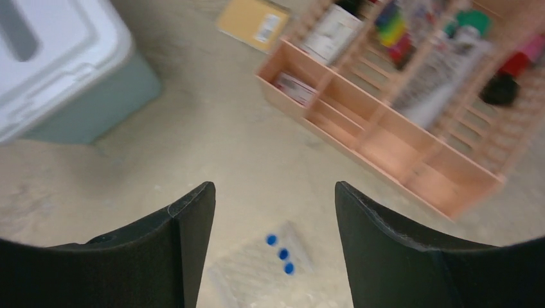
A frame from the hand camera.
1. How far should the hand move laterally to line up with the white lid? Roughly is fine. Answer in a sentence.
Seen from the wrist camera, the white lid is offset from the fingertips by 243 millimeters to the left.
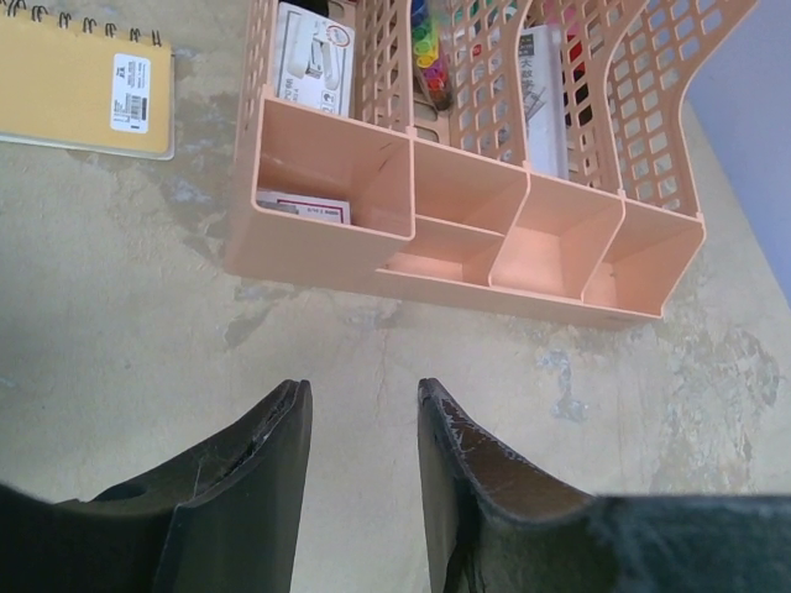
2. How far should the hand move laterally to line up with the orange notepad? Roughly is fine. Answer in a sentence.
Seen from the wrist camera, the orange notepad is offset from the fingertips by 177 millimeters to the left.
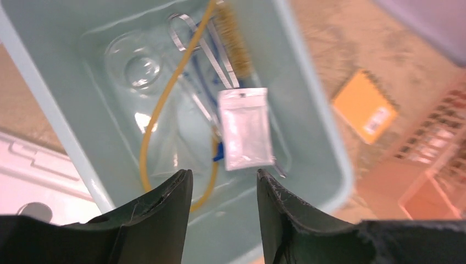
3. How far should the hand move laterally to line up with the teal bin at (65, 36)? Roughly is fine. Answer in a sentence.
Seen from the wrist camera, the teal bin is offset from the fingertips by 158 millimeters to the left.
